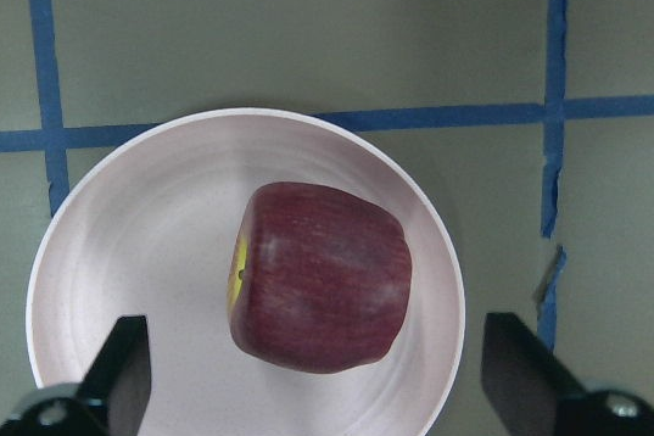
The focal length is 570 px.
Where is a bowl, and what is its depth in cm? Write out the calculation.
Position in the image: (138, 241)
Opposite edges: (28, 298), (463, 298)
Size in pixels = 463 − 28 = 435 px
Actual size ≈ 19.3 cm
Depth = focal length × actual size / size in pixels = 570 × 19.3 / 435 = 25.3 cm
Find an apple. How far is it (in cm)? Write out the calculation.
Position in the image: (319, 274)
Opposite edges: (302, 371), (338, 189)
Size in pixels = √((338 − 302)² + (371 − 189)²) = 186 px
Actual size ≈ 7.1 cm
Depth = focal length × actual size / size in pixels = 570 × 7.1 / 186 = 21.8 cm
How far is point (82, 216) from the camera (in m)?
0.25
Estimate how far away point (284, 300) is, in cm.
20.0
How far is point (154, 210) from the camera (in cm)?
26.7
